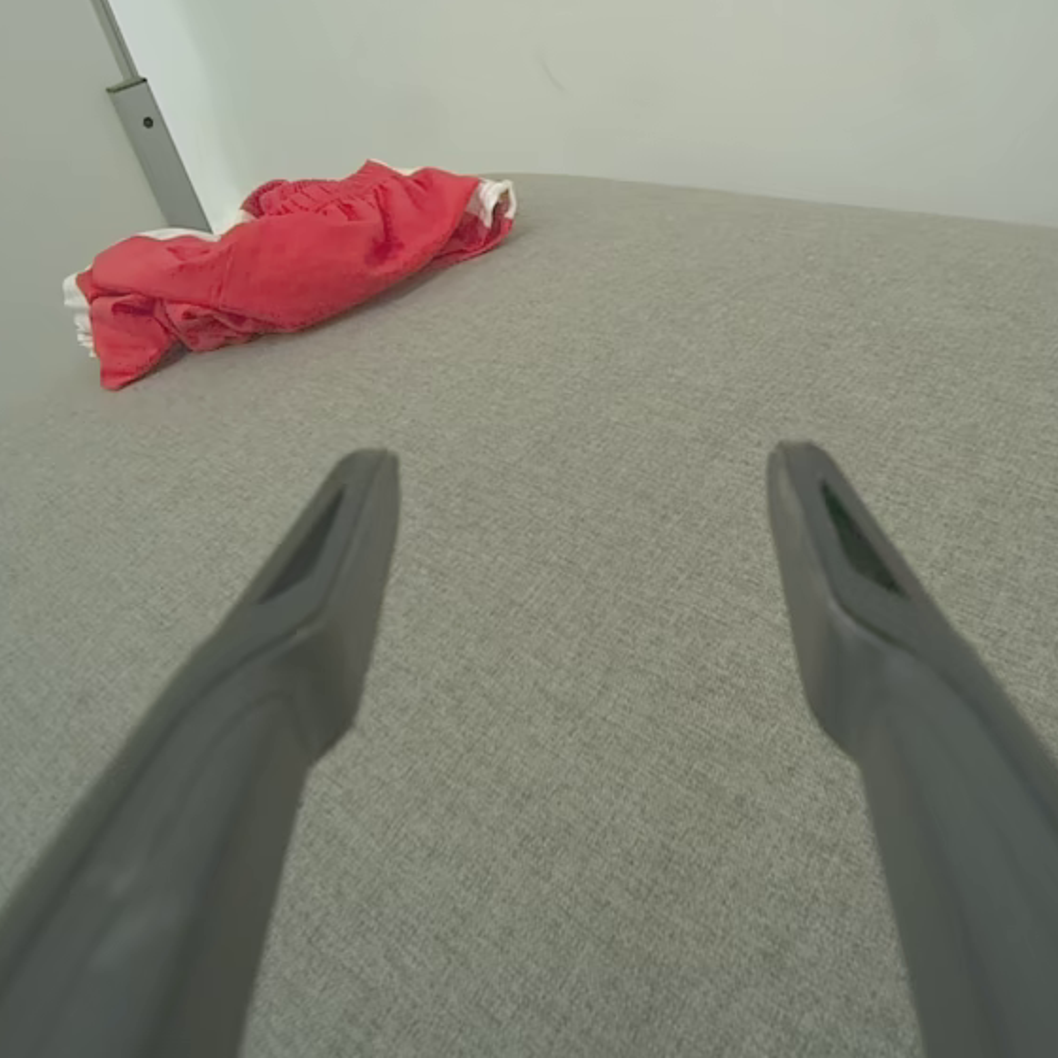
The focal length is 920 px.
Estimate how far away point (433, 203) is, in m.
0.469
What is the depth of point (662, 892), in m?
0.188
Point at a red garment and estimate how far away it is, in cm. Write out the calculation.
Pixel: (341, 238)
Opposite edges: (90, 332), (479, 180)
Apparent span = √((479 − 90)² + (332 − 180)²) = 418 px
Actual span ≈ 20.1 cm
Depth = focal length × actual span / apparent span = 920 × 20.1 / 418 = 44.2 cm
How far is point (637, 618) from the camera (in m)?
0.243
